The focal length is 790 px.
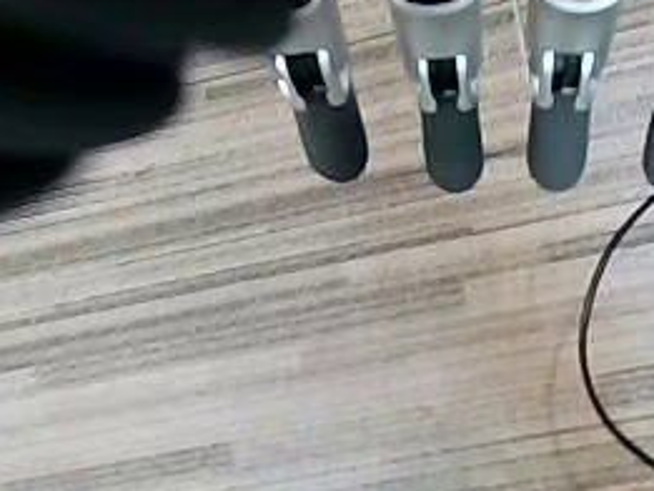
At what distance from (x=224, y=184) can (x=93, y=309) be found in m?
0.160

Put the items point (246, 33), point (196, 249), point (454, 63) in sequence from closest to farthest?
1. point (246, 33)
2. point (454, 63)
3. point (196, 249)

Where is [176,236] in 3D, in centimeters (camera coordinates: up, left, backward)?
(0.6, 12.6, -72.3)

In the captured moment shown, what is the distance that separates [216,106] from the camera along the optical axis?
0.727 metres

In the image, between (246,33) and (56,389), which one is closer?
(246,33)

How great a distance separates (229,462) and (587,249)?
1.131 feet

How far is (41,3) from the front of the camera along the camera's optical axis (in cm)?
7.1

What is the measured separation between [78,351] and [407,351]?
0.295m

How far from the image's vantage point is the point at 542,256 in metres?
0.609

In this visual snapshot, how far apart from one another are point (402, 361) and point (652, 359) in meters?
0.200

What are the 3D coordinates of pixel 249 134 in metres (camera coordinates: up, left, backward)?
(0.095, 0.063, -0.712)

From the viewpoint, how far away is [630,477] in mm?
564

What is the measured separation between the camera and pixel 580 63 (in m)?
0.134

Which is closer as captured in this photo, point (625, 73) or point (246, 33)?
point (246, 33)

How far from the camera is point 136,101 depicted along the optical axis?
0.102 metres

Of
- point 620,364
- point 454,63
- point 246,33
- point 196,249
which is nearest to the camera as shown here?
point 246,33

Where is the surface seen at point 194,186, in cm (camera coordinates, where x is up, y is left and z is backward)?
(5.0, 11.1, -72.4)

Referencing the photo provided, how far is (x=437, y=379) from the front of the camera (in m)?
0.625

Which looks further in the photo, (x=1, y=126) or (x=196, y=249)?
(x=196, y=249)

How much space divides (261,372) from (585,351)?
26.9cm

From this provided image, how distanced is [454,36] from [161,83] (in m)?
0.055

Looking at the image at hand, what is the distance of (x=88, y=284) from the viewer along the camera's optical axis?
2.453ft

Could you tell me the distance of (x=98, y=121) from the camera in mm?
101
